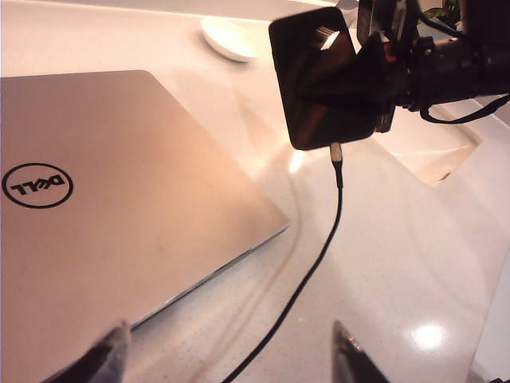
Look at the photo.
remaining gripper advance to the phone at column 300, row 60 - 29.9 cm
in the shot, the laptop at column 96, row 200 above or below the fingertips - Above
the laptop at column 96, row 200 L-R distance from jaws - 10.7 cm left
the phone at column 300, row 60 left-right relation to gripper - Right
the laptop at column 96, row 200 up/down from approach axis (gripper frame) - 4.8 cm down
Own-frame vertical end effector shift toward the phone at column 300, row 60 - Up
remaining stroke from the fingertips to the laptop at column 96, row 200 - 15.2 cm
